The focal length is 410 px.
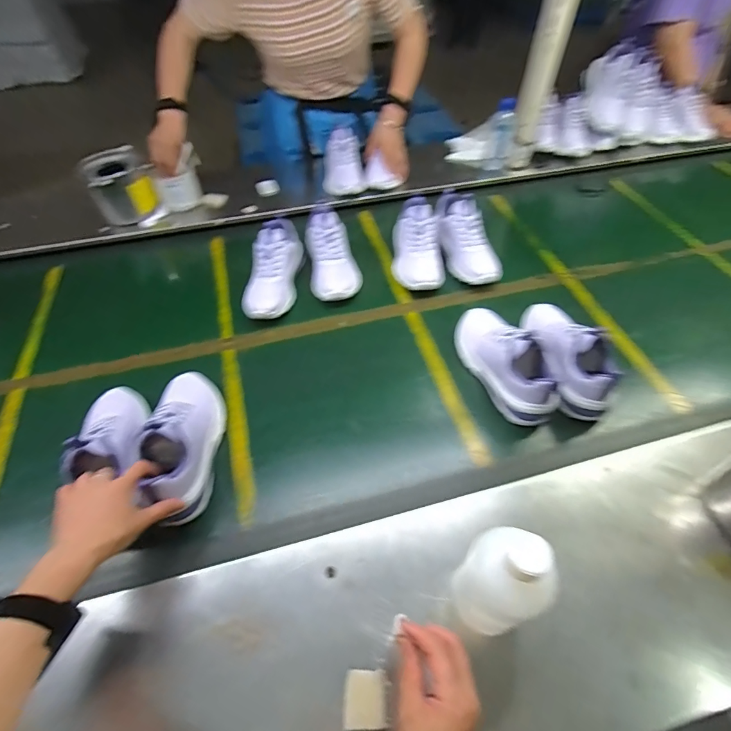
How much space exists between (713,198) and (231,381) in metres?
1.612

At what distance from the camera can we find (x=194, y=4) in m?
0.896

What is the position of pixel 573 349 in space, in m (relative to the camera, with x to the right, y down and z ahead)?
(0.318, -0.024, 0.624)

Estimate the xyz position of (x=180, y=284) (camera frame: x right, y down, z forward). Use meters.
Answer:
(-0.493, -0.217, 1.090)

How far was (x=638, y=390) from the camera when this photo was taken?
2.314 feet

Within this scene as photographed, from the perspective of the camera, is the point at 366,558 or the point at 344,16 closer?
the point at 366,558

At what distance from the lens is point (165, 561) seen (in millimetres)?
538

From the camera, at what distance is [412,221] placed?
32.64 inches

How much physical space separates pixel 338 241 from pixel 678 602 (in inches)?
30.19

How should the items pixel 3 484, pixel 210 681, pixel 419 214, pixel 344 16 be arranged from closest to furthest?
pixel 210 681 → pixel 3 484 → pixel 419 214 → pixel 344 16

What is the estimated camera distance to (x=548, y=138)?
1.109 metres

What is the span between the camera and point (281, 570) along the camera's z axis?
0.482 metres

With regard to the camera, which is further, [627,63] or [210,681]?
[627,63]

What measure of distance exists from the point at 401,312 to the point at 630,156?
3.062 feet

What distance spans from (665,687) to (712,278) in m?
0.806

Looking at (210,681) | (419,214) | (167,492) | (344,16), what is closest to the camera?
(210,681)

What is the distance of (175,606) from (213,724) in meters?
0.122

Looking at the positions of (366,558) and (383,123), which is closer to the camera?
(366,558)

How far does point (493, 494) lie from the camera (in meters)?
0.542

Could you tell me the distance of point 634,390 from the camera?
2.320 ft

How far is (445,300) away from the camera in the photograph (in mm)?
830

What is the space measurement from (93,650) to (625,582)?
1.989 feet

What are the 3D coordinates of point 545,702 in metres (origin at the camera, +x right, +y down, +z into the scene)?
(0.185, 0.346, 0.418)
